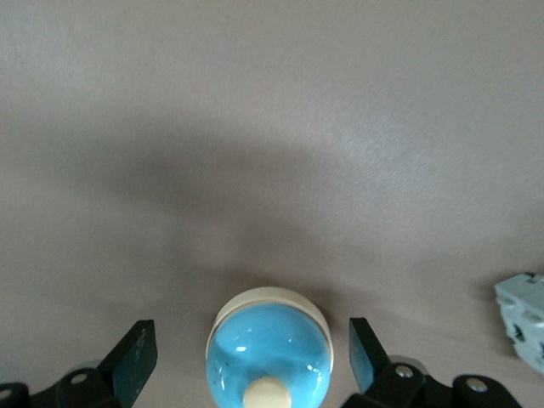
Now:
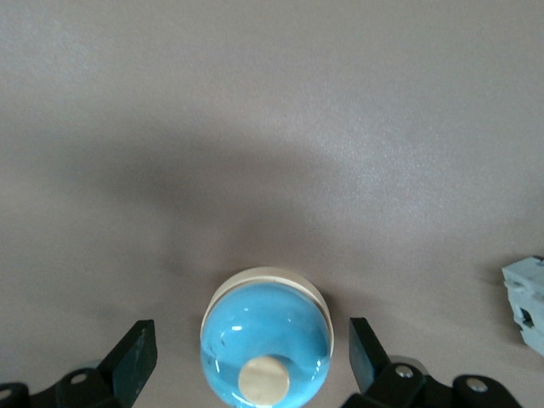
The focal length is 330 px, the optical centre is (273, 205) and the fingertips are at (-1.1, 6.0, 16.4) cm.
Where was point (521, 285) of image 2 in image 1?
[512, 302]
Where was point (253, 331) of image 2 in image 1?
[256, 352]
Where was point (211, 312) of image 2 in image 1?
[216, 331]
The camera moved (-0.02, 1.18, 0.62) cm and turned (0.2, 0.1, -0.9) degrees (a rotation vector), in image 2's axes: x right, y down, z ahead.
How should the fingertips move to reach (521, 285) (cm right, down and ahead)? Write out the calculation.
In image 1: (512, 302)
Lens distortion: small
With the camera's turn undone = (512, 302) rotated by (-0.2, -0.1, 0.9) degrees = (510, 307)
Disparity in y = 307 - 285 = 22 px
Pixels from centre = 307 - 205 = 102 px
Depth = (focal length × move down - pixels from centre × move ahead) / disparity = (330 × 1.18 - 102 × 0.62) / 22 = (389.4 - 63.24) / 22 = 326.16 / 22 = 14.8 cm
Right of the camera ≈ 11.3 cm
Down from the camera ≈ 3.6 cm
From the fingertips = (right, down, depth) - fingertips = (11.3, 3.6, 14.8) - (-1.1, 6.0, 16.4) = (12.4, -2.4, -1.6) cm
Between the fingers? no
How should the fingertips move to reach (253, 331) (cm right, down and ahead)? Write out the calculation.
In image 1: (256, 352)
Lens distortion: small
With the camera's turn undone = (256, 352) rotated by (-0.2, -0.1, 0.9) degrees = (253, 353)
Disparity in y = 353 - 331 = 22 px
Pixels from centre = 353 - 205 = 148 px
Depth = (focal length × move down - pixels from centre × move ahead) / disparity = (330 × 1.18 - 148 × 0.62) / 22 = (389.4 - 91.76) / 22 = 297.64 / 22 = 13.5 cm
Right of the camera = (x - centre x) × depth / focal length = (253 - 273) × 13.5 / 330 = -0.8 cm
Down from the camera = (y - centre y) × depth / focal length = (331 - 205) × 13.5 / 330 = 5.2 cm
From the fingertips = (right, down, depth) - fingertips = (-0.8, 5.2, 13.5) - (-1.1, 6.0, 16.4) = (0.3, -0.8, -2.9) cm
Between the fingers? maybe
